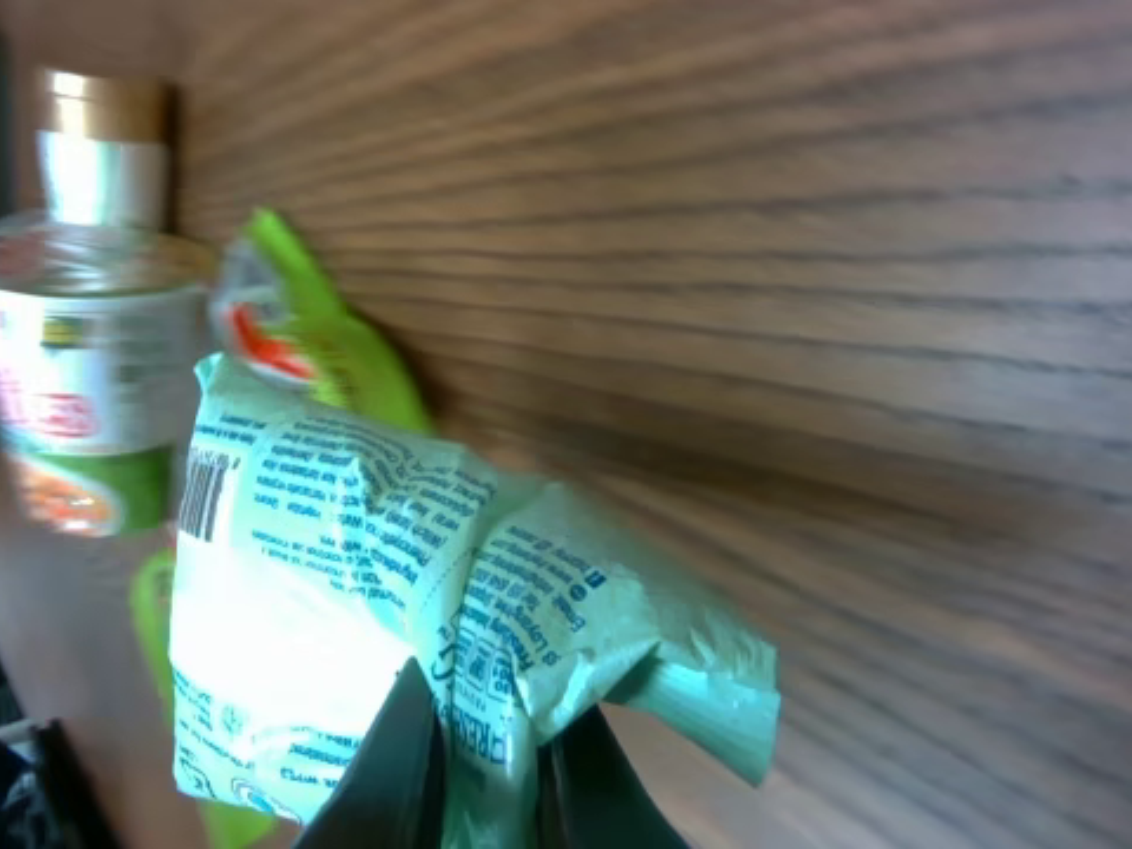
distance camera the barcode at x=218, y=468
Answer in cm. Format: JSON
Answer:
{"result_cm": 11.3}
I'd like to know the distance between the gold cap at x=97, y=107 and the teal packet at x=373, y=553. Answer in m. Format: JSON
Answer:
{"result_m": 0.303}
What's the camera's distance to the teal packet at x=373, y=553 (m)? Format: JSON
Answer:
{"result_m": 0.095}
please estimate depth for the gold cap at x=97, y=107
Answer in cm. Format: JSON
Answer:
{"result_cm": 31.5}
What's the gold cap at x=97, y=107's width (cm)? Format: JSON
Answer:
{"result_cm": 2.5}
